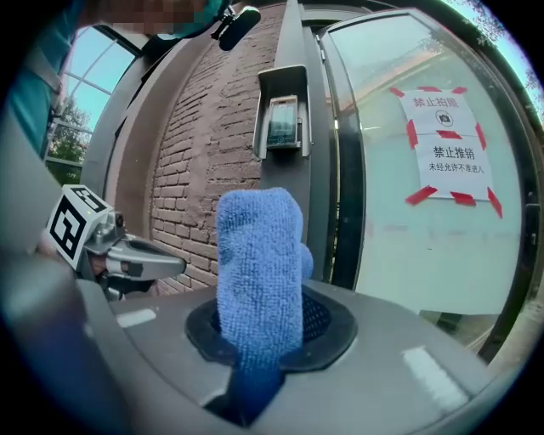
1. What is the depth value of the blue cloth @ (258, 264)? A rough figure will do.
approx. 2 inches
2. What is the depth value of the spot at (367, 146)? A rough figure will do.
approx. 14 inches
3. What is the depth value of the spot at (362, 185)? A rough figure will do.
approx. 15 inches
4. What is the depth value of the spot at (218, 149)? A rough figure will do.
approx. 20 inches
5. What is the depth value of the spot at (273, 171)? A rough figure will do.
approx. 12 inches
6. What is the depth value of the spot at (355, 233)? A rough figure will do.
approx. 15 inches
